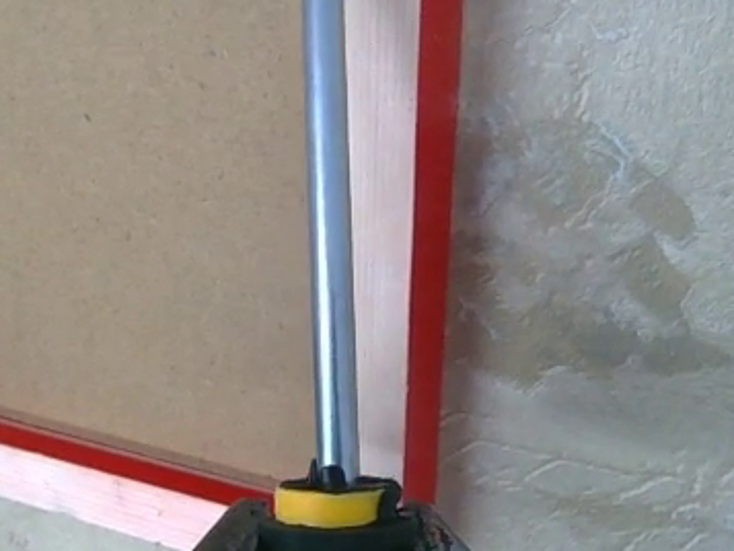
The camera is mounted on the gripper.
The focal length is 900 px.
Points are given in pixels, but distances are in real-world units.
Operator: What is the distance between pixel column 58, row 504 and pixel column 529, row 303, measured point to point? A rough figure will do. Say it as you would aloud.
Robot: five inches
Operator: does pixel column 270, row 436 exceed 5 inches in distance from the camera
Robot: yes
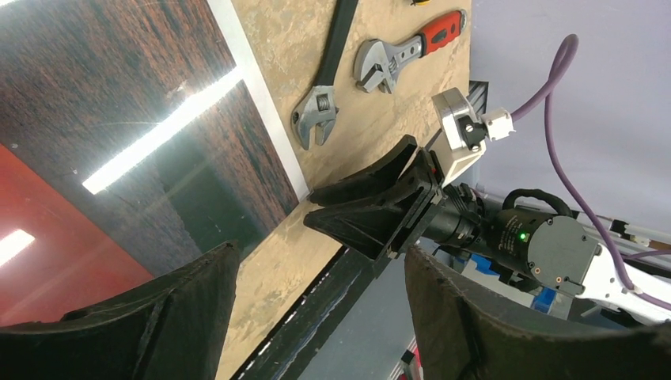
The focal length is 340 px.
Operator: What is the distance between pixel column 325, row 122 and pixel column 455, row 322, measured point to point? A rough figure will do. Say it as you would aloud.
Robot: ten inches
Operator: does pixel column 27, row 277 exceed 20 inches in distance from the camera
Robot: no
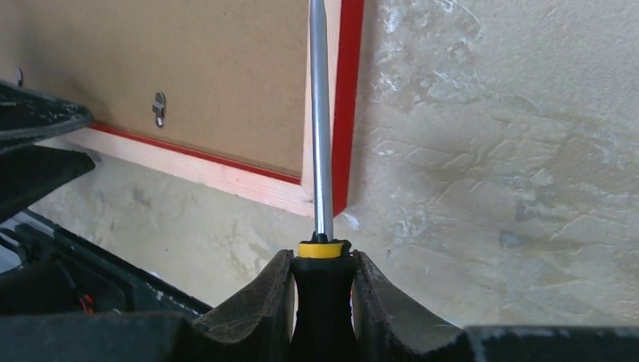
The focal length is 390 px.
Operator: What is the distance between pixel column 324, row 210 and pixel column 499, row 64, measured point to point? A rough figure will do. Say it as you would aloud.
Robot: four inches
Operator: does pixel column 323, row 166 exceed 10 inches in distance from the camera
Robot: no
